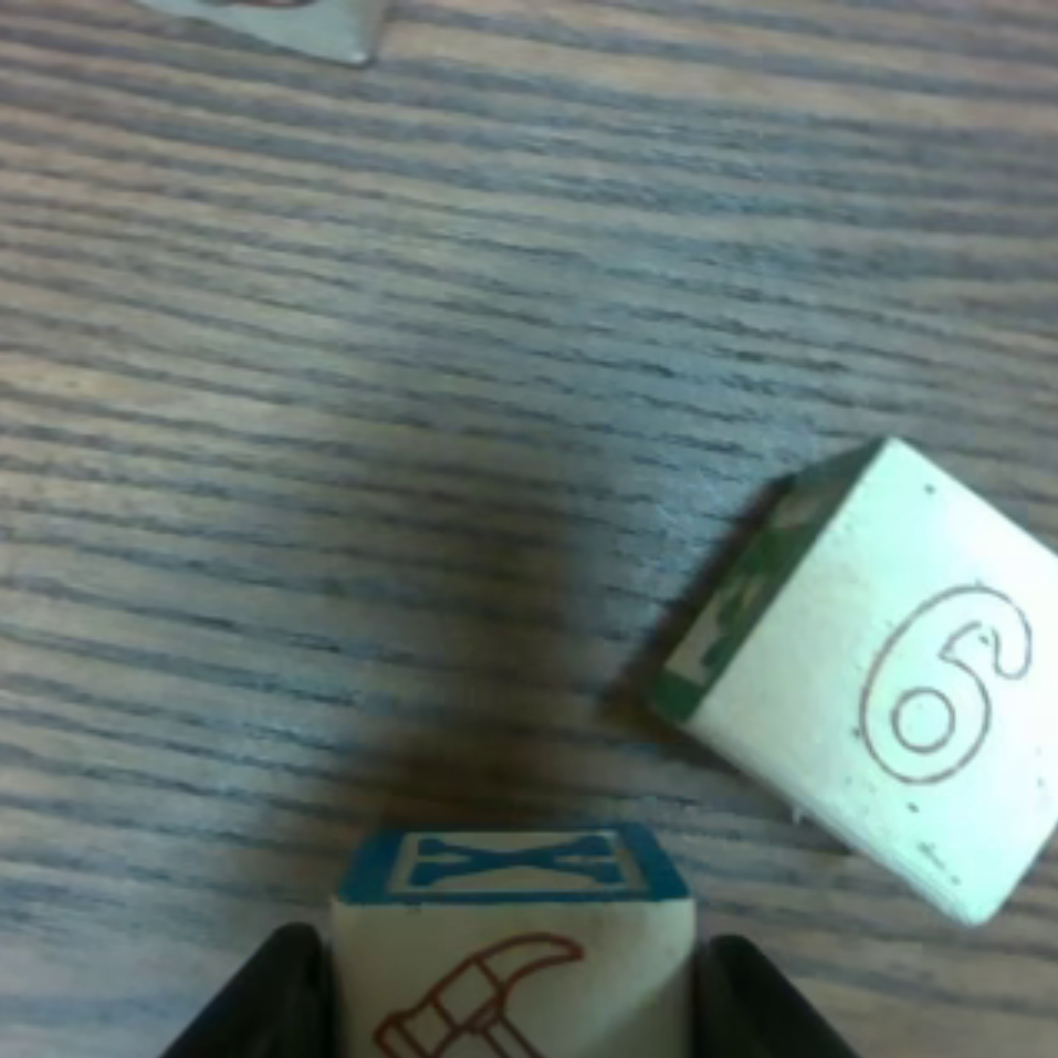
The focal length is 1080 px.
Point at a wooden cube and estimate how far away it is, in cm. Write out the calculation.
Location: (519, 933)
Edge pixels: (339, 1009), (688, 1009)
Apparent span = 688 - 339 = 349 px
Real span ≈ 2.7 cm
Depth = focal length * real span / apparent span = 1080 * 2.7 / 349 = 8.4 cm
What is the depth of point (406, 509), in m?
0.115
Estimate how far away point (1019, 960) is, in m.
0.118
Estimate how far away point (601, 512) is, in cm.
11.6
